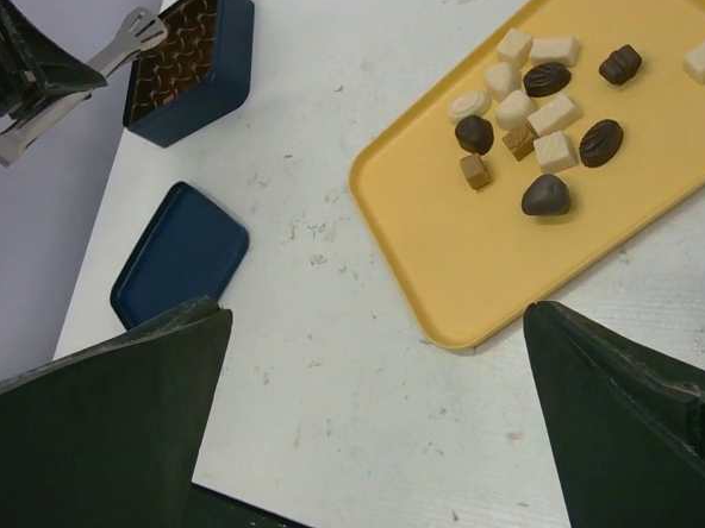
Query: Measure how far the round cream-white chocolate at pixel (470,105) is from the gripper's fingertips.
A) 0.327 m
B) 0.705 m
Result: A
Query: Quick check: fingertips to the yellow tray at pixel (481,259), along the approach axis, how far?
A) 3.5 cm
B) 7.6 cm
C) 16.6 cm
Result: C
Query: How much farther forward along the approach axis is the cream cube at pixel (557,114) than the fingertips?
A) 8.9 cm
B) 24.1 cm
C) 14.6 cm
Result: B
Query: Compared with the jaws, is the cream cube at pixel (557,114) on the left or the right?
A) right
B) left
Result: A
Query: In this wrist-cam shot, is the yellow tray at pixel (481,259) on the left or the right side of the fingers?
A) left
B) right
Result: B
